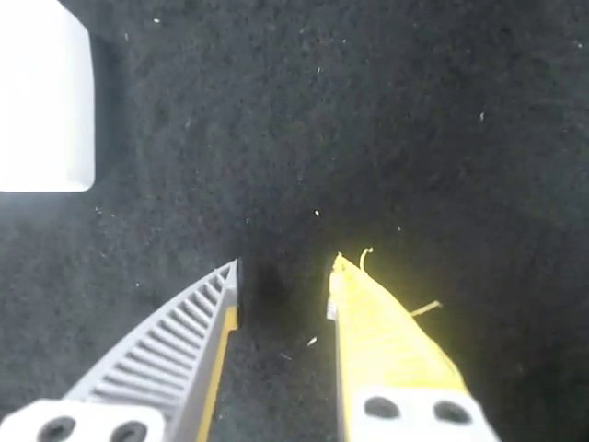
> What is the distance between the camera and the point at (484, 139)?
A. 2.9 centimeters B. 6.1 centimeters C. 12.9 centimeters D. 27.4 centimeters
C
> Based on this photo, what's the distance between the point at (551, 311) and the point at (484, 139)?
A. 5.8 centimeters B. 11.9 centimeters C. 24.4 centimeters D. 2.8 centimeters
A
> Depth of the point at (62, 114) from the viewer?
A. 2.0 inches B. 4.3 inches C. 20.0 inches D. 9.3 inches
B
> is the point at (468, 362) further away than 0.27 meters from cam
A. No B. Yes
A
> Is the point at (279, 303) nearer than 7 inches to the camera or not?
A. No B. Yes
B
